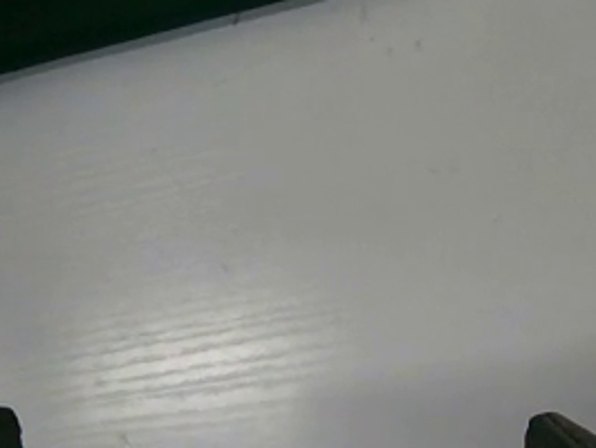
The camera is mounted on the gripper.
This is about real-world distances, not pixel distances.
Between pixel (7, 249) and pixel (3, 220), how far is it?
1.1 cm

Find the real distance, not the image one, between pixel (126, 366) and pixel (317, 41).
13.7 cm

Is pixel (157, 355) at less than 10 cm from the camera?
No

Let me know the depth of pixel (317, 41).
32.8 cm

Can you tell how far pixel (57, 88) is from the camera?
34.0 cm

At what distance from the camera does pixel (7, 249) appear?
33.3 cm

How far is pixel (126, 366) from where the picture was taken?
32.0 cm

